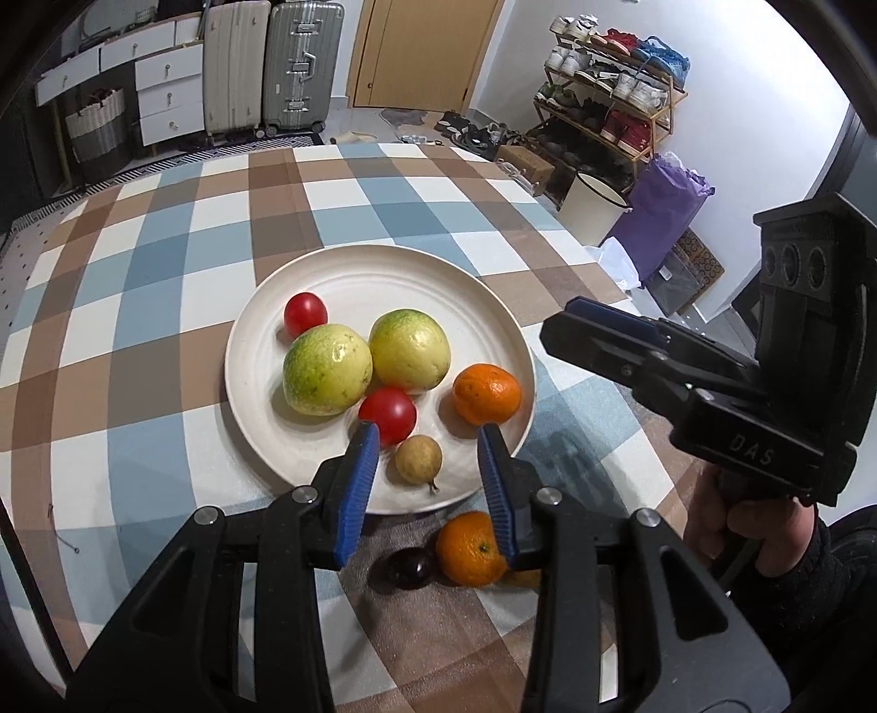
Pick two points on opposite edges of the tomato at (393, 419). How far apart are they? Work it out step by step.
Real size ≈ 2.9 cm
Opposite edges: (373, 392), (406, 436)
Size in the image = √((406 - 373)² + (436 - 392)²) = 55 px
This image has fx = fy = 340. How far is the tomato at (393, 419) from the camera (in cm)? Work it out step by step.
Depth = focal length · real size / size in the image = 340 · 2.9 / 55 = 17.9 cm
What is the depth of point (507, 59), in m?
1.622
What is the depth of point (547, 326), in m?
0.131
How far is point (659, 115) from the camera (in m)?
0.871
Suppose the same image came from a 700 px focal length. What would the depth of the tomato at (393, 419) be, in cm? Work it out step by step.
Depth = focal length · real size / size in the image = 700 · 2.9 / 55 = 36.9 cm
